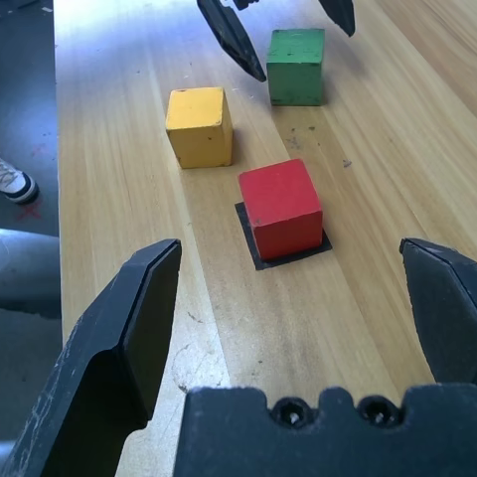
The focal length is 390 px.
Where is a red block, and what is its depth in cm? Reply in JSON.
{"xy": [281, 208], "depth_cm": 22.2}
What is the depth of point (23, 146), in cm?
151.4
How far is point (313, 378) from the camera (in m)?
0.207
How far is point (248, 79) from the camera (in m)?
0.342
